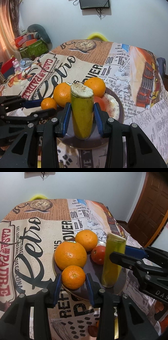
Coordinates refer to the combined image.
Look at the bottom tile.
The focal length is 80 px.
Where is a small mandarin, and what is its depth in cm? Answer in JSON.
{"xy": [73, 278], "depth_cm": 10.5}
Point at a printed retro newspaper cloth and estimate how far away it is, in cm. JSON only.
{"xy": [29, 244], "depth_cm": 20.2}
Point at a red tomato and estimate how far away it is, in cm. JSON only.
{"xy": [98, 254], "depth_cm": 18.1}
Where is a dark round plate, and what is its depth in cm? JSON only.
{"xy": [121, 285], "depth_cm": 15.2}
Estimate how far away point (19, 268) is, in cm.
15.6
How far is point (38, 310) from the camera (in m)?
0.048
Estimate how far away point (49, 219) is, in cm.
29.7
